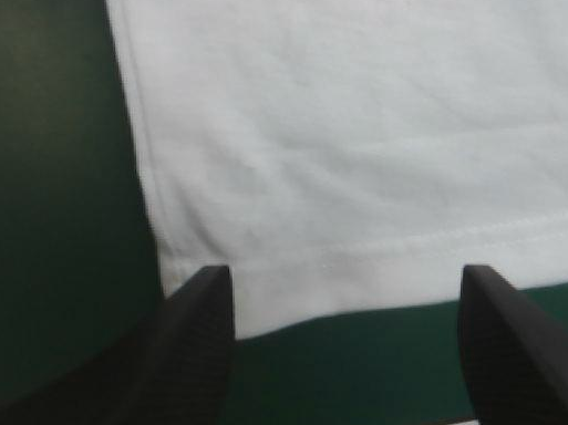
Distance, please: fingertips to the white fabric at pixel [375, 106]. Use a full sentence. The Euclidean distance from the gripper fingertips to the white fabric at pixel [375, 106] is 58 millimeters.
